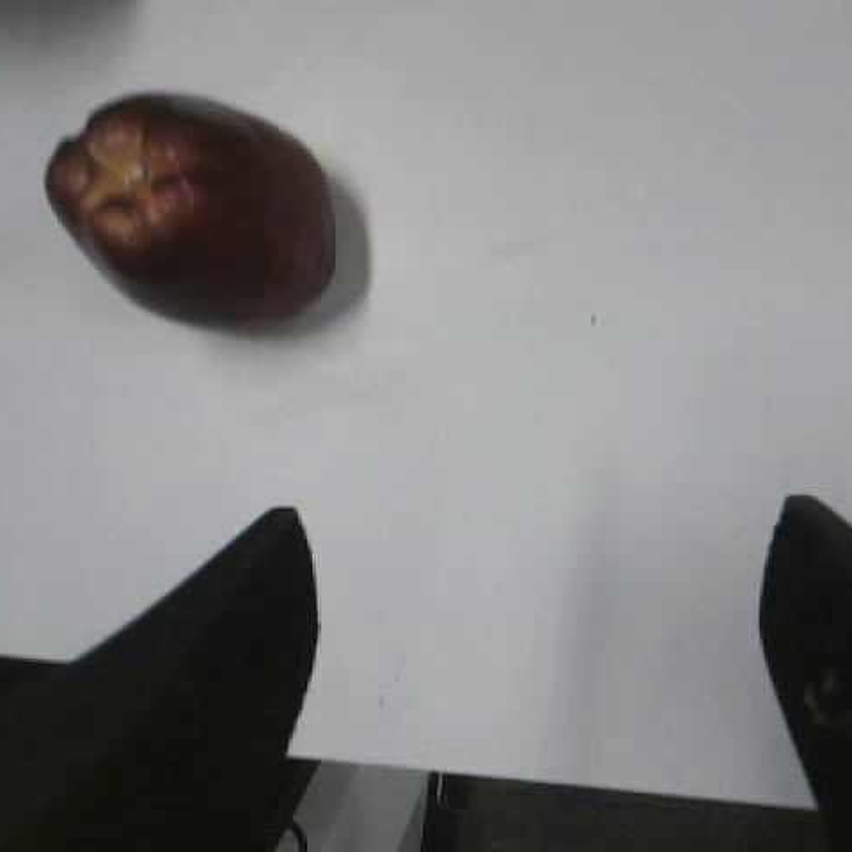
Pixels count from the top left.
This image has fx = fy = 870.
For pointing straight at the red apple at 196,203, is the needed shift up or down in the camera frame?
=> up
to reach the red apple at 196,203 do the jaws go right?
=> Nope
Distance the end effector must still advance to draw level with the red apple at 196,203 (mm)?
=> 147
